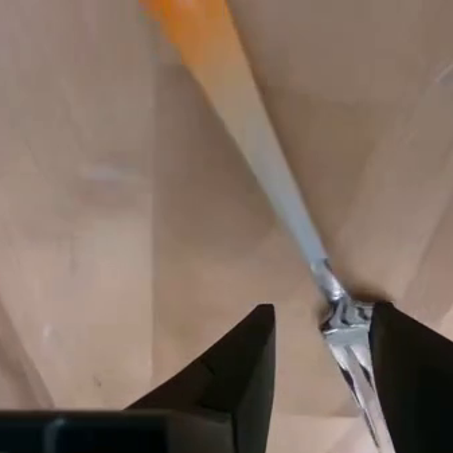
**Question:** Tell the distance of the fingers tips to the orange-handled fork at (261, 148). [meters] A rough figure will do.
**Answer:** 0.04 m.

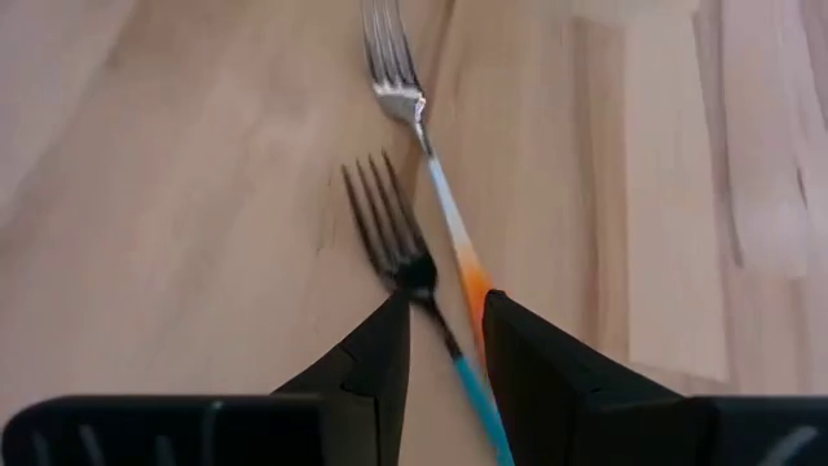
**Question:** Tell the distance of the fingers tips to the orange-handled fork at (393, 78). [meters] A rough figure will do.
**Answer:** 0.12 m.

